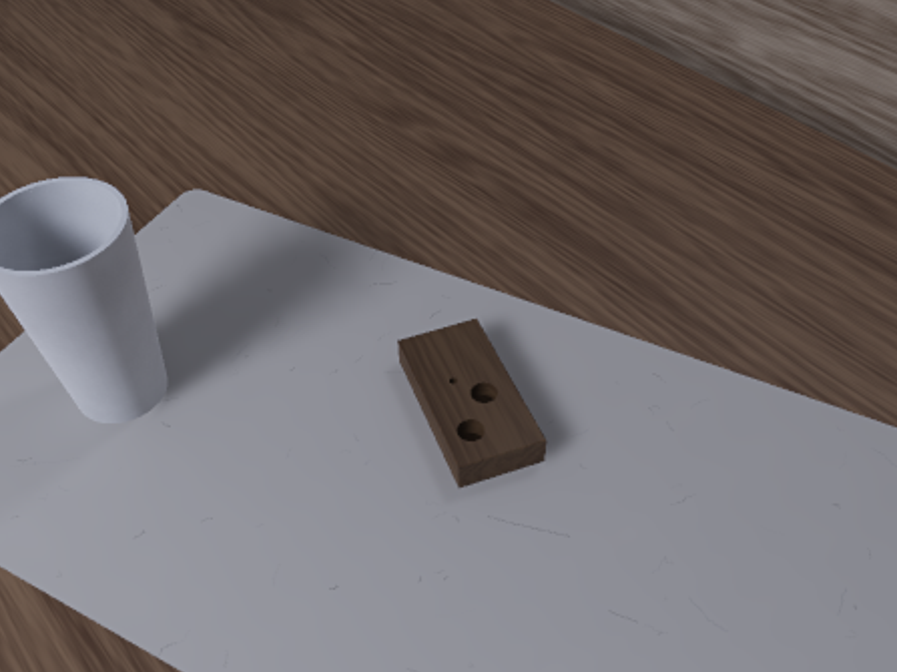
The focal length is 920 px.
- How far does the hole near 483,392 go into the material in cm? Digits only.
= 1.0
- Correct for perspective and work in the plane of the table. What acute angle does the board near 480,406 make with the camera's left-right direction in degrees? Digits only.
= 69
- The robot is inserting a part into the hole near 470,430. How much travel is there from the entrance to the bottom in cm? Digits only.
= 1.1
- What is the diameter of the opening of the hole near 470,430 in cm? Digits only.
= 1.4
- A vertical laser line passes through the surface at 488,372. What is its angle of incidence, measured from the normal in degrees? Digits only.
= 1
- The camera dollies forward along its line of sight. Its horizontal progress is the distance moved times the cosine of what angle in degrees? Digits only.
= 45
